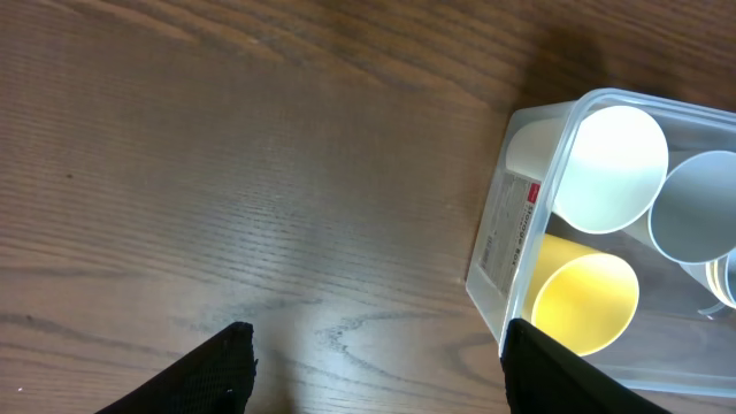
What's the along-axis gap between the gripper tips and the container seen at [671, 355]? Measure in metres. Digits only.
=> 0.207
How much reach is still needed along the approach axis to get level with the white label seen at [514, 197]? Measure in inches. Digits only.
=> 6.5
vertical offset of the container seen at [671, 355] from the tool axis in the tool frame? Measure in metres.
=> down 0.235
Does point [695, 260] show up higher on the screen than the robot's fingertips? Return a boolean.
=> true
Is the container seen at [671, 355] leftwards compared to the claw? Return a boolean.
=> false
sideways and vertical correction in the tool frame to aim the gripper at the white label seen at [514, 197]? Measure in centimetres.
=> right 10.1 / down 3.5
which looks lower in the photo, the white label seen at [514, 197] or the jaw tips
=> the jaw tips
